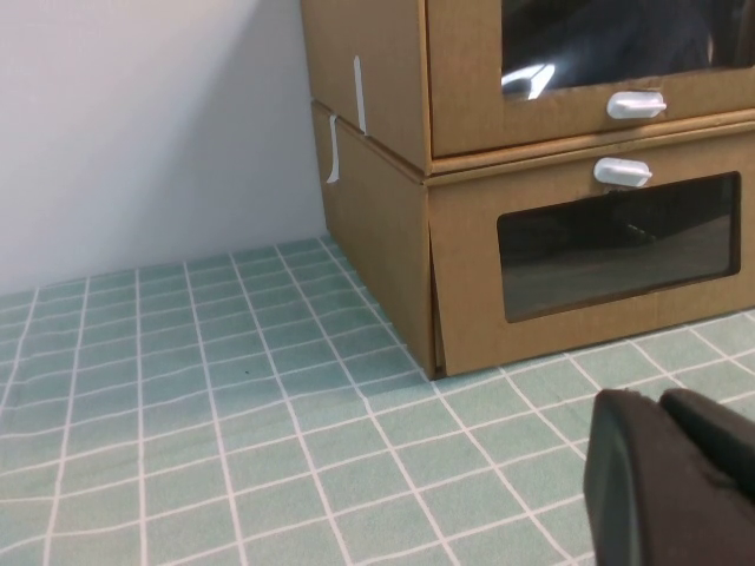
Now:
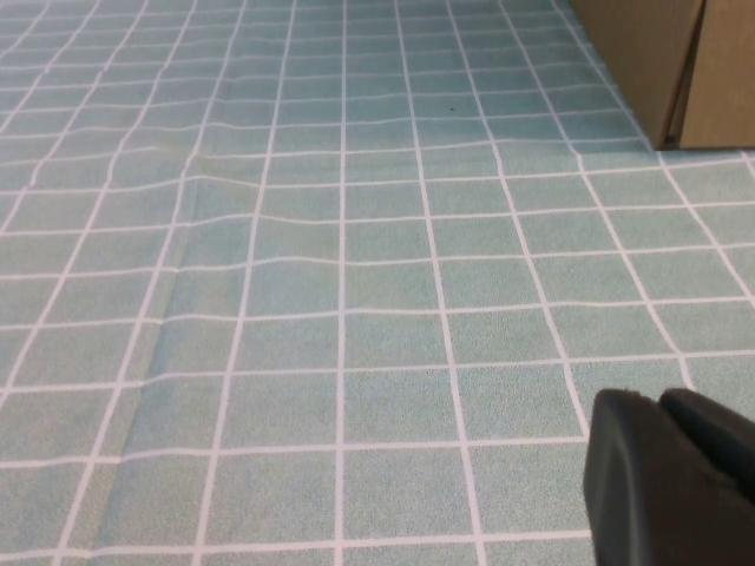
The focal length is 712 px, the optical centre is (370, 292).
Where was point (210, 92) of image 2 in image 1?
[1, 400]
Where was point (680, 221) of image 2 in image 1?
[459, 447]
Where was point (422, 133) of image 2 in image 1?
[220, 403]
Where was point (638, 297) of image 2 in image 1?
[434, 537]
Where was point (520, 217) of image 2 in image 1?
[320, 474]
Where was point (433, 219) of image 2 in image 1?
[236, 496]
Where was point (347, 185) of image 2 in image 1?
[146, 477]
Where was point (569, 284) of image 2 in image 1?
[371, 538]
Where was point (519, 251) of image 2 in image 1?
[322, 512]
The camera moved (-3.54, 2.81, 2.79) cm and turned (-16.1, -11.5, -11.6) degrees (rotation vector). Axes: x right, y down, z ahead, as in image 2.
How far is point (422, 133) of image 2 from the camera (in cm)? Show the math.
Match in image 1: (220, 403)
Lens distortion: small
With the camera's turn undone = (220, 403) rotated by (16.1, 11.5, 11.6) degrees = (366, 185)
Disparity in x = 366 - 422 = -56 px
Pixels from centre = 366 - 370 = -4 px
Depth = (focal length · move right - pixels from centre · move ahead) / disparity = (712 · (-3.54) - (-4) · 2.79) / (-56) = (-2520.48 - (-11.16)) / (-56) = -2509.32 / (-56) = 44.8 cm
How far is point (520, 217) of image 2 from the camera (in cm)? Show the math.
Match in image 1: (320, 474)
Lens distortion: small
With the camera's turn undone = (320, 474) rotated by (16.1, 11.5, 11.6) degrees = (448, 272)
Disparity in x = 448 - 520 = -72 px
Pixels from centre = 448 - 370 = 78 px
Depth = (focal length · move right - pixels from centre · move ahead) / disparity = (712 · (-3.54) - 78 · 2.79) / (-72) = (-2520.48 - 217.62) / (-72) = -2738.1 / (-72) = 38.0 cm
